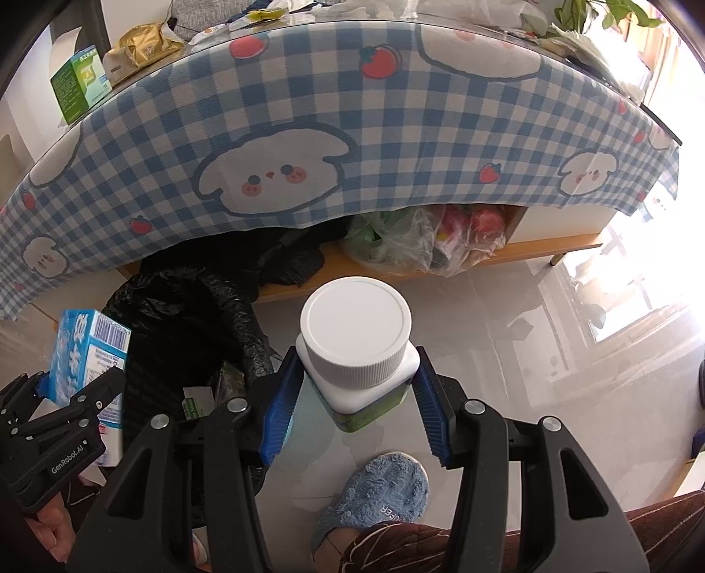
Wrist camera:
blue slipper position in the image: column 375, row 498
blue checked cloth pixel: column 309, row 109
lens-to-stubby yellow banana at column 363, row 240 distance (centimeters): stubby yellow banana not visible
